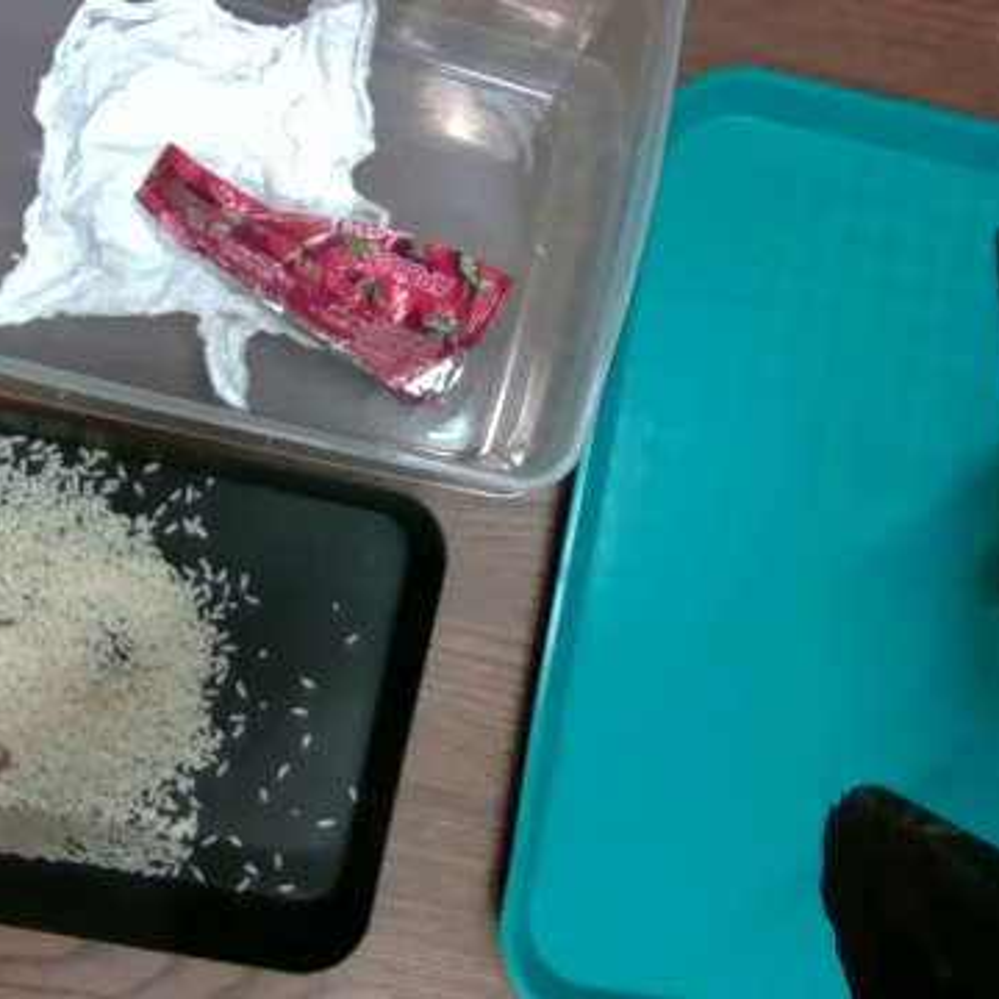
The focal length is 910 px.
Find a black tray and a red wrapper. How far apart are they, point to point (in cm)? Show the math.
Black tray: at (337, 545), depth: about 37.5 cm
Red wrapper: at (400, 301), depth: about 33.8 cm
Difference in the image plane: about 9.7 cm
Depth difference = 37.5 - 33.8 = 3.7 cm
Distance = sqrt(difference in the image plane^2 + depth difference^2) = sqrt(9.7^2 + 3.7^2) = 10.4 cm
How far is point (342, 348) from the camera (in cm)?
33.7
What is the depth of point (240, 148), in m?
0.335
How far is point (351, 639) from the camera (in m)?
0.376
